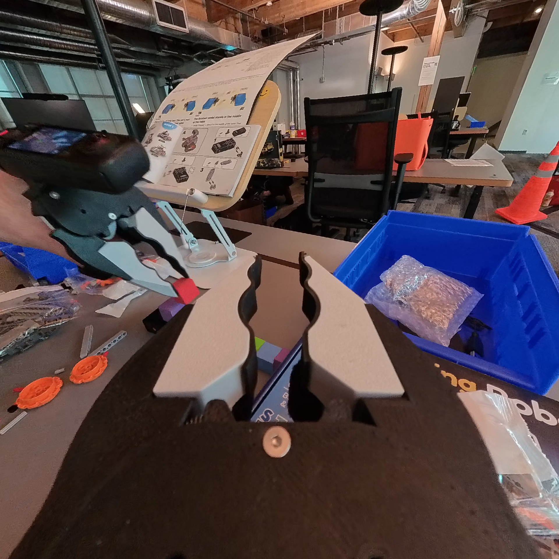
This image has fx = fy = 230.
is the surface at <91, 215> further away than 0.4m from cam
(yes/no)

no

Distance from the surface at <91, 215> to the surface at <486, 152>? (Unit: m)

approximately 3.882m

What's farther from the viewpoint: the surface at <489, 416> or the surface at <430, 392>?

the surface at <489, 416>

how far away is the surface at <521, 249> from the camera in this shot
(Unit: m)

approximately 0.359m

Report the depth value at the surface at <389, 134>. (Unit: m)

approximately 1.089m

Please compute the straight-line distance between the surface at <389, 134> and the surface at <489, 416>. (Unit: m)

approximately 1.261m

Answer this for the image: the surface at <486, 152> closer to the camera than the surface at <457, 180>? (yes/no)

no

